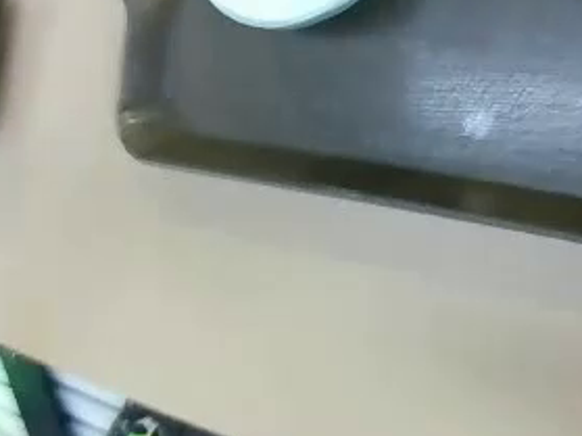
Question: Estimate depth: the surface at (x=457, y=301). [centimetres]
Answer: about 37.5 centimetres

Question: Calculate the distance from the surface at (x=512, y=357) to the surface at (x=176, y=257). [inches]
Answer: about 8.3 inches

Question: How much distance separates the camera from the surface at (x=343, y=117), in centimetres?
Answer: about 39.3 centimetres

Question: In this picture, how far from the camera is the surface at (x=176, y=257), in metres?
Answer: about 0.461 metres

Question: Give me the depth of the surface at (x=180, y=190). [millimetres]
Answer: about 455 millimetres

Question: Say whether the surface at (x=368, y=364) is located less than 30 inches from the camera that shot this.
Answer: yes

